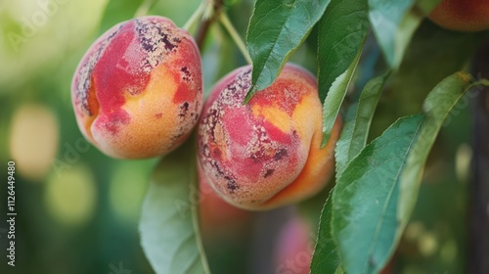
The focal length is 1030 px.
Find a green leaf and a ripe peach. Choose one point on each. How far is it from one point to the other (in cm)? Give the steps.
Green leaf: at (426, 139), depth ≈ 42.0 cm
Ripe peach: at (265, 140), depth ≈ 49.2 cm
Offset in the image plane ≈ 6.5 cm
Depth offset = 49.2 - 42.0 = 7.2 cm
Straight-line distance = √(offset in the image plane² + depth offset²) = √(6.5² + 7.2²) = 9.7 cm
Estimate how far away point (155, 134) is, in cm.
50.8
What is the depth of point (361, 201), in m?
0.41
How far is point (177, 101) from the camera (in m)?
0.51
